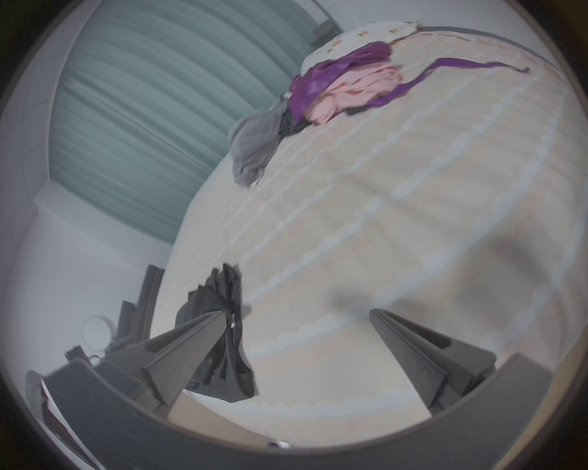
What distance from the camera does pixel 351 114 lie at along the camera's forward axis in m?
0.249

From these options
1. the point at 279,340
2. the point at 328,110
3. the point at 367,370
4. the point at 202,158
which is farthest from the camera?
the point at 202,158

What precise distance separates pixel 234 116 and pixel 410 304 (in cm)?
166.6

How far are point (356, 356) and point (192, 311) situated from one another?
0.333 m

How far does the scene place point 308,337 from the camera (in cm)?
14.1

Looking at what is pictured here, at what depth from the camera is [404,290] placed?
0.106 meters

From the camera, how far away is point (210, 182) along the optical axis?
3.392 ft

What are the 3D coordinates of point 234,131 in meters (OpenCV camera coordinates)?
(-0.171, -0.299, 0.392)

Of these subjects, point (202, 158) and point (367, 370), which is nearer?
point (367, 370)

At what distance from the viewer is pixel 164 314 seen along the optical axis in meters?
0.565

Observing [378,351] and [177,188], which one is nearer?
[378,351]

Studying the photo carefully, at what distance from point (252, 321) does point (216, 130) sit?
1638mm

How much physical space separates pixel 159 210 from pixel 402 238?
2.498 meters

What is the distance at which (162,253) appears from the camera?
2069 mm

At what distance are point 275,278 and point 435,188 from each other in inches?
8.22

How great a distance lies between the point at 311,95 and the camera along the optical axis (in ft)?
0.872

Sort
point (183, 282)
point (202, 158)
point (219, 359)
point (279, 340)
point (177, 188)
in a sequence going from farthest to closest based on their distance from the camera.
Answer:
point (177, 188) → point (202, 158) → point (183, 282) → point (219, 359) → point (279, 340)

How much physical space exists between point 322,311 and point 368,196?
13.0 centimetres

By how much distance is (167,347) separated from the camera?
0.043 meters

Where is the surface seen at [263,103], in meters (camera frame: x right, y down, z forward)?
(-0.264, -1.155, 1.131)

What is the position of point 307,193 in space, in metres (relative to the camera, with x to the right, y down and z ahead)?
(0.021, -0.064, 0.236)

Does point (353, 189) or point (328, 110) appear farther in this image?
point (328, 110)

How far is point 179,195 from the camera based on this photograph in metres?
1.647
